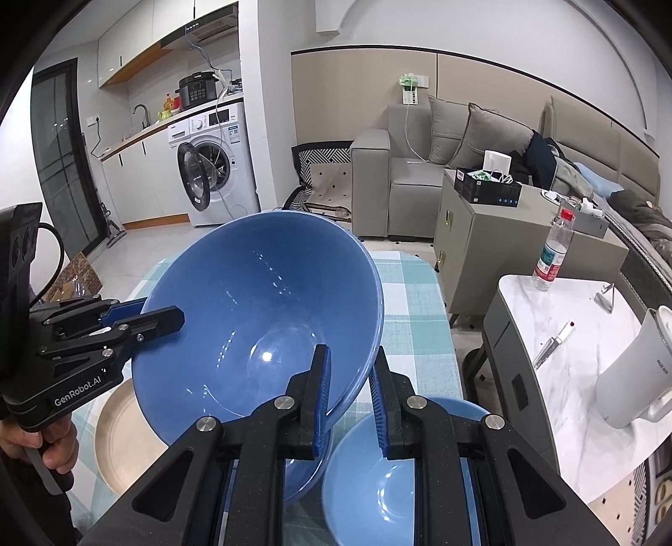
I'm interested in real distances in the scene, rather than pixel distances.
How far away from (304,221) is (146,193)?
241.4 centimetres

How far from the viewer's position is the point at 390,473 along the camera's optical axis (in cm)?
21.3

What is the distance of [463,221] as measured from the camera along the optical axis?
2.251 ft

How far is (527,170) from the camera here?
1029 millimetres

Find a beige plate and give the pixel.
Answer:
(122,441)

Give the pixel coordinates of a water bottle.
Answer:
(552, 252)

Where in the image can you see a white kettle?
(630, 370)

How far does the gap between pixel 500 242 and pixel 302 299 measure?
0.641m

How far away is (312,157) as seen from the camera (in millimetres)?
1803

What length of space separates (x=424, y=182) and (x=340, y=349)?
1.211 metres

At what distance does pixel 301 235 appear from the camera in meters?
0.179

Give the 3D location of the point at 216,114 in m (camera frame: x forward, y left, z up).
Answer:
(1.128, 0.787, 1.058)

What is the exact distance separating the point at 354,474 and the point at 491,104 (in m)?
2.154

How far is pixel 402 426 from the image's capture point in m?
0.070

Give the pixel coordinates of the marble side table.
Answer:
(588, 420)

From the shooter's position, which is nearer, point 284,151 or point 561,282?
point 561,282

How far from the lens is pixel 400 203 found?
1209mm

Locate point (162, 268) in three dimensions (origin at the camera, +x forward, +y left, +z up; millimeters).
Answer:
(538, 480, 59)

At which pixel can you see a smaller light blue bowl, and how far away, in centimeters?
(378,483), 20.4 centimeters

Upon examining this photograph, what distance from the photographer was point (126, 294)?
116.9 centimetres

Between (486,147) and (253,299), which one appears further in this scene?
(486,147)

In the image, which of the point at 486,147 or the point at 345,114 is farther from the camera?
the point at 345,114
